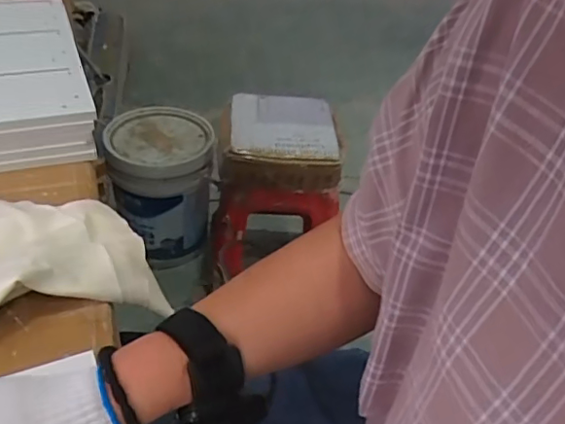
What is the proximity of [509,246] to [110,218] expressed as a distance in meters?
0.443

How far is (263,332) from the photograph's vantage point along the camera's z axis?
370mm

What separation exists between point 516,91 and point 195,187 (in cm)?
141.9

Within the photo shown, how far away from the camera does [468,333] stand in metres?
0.241

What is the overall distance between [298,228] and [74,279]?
1.531 m

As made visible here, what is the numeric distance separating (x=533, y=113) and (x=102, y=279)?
0.397m

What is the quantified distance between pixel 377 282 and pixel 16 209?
0.377 m

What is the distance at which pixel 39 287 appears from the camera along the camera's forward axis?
0.457 m

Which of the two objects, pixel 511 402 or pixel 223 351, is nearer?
pixel 511 402

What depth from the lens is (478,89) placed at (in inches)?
9.89

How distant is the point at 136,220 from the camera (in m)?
1.607

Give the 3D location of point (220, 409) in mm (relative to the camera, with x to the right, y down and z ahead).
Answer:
(-41, 131, 364)

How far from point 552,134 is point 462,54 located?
0.058 m

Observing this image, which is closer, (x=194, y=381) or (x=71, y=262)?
(x=194, y=381)

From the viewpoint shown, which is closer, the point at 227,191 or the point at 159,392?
the point at 159,392

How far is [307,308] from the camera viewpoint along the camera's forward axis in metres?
0.381

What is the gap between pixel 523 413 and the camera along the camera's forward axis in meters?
0.220

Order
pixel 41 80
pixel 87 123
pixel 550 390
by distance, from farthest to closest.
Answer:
pixel 41 80
pixel 87 123
pixel 550 390

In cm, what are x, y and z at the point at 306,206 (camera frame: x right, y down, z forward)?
(6.3, -1.4, 142.4)

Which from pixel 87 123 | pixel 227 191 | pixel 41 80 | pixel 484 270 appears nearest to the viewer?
pixel 484 270

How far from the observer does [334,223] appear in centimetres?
41.1

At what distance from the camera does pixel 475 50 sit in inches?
9.61

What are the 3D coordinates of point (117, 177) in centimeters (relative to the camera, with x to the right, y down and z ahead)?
(-46.5, -9.7, 154.0)
